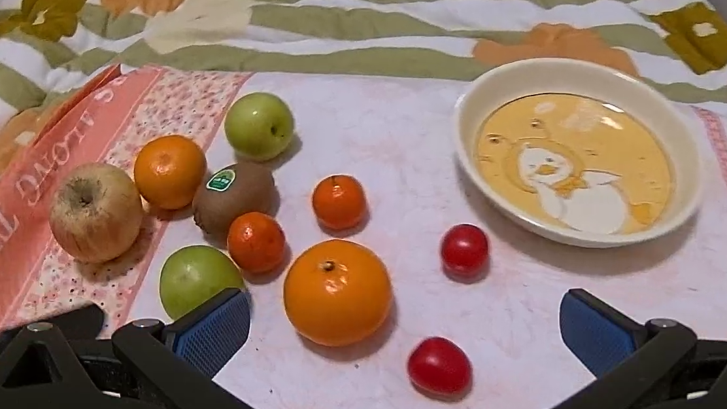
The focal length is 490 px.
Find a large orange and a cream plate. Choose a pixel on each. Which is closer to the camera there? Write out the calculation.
Large orange: at (337, 284), depth ~ 25.9 cm
Cream plate: at (591, 160), depth ~ 37.0 cm
Depths: 25.9 < 37.0
Answer: large orange
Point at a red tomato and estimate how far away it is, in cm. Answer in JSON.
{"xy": [439, 367], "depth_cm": 24.7}
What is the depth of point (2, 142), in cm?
69.0
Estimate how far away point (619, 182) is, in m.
0.353
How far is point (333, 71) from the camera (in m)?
0.793
